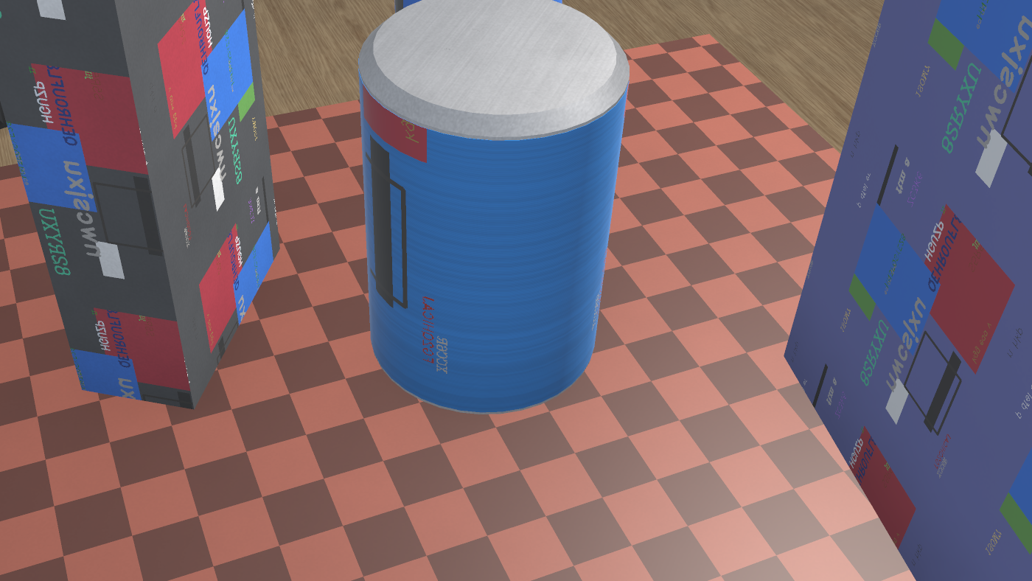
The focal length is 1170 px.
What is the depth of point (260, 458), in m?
0.346
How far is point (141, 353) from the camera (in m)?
0.345
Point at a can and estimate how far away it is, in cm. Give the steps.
Location: (488, 196)
Endpoints: (365, 207), (612, 207)
Apparent size = 612 - 365 = 247 px
True size: about 7.0 cm
Depth = focal length * true size / apparent size = 1170 * 7.0 / 247 = 33.2 cm
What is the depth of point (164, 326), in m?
0.336
